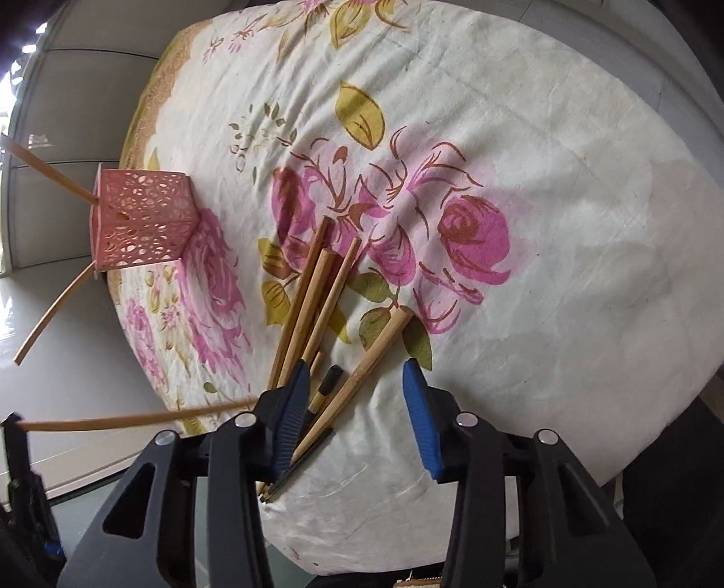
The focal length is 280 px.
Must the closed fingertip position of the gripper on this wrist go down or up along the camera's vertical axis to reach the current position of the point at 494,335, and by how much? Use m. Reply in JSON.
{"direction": "up", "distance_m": 0.021}

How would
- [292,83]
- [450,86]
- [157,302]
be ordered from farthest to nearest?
[157,302]
[292,83]
[450,86]

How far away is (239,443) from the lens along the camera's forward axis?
2.58 inches

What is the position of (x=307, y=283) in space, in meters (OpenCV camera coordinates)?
(-0.029, -0.009, 0.161)

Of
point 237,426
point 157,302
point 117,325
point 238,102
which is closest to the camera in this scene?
point 237,426

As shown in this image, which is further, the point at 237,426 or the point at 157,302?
the point at 157,302

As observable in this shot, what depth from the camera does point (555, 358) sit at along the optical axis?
9.8cm

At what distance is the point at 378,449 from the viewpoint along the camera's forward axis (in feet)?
0.51

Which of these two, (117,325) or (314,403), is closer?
(314,403)

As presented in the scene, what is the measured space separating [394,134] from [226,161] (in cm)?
14.9

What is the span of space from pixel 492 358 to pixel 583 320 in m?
0.05

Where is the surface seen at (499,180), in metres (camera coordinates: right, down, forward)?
(0.060, -0.050, 0.099)

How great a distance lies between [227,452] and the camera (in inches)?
2.40

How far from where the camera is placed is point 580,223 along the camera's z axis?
83 mm

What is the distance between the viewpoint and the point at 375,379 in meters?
0.15

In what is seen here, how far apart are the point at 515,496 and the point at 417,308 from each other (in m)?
0.13

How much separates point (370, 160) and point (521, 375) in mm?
126

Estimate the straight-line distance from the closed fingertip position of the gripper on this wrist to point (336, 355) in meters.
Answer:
0.03

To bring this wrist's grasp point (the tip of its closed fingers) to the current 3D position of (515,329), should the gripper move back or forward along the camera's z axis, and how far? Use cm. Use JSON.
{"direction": "back", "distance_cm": 2.2}

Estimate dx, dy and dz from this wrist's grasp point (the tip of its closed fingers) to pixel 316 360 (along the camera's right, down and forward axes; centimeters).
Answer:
(-2.6, 0.1, 3.7)

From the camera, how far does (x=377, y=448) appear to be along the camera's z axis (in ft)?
0.52

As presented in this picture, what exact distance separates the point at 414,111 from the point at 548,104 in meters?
0.07

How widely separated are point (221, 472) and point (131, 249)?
0.765 feet

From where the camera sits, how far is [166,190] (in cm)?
20.1

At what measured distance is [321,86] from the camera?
0.437ft

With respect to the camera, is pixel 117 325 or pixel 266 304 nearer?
pixel 266 304

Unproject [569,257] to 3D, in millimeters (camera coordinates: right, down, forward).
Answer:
(87, -17, 89)
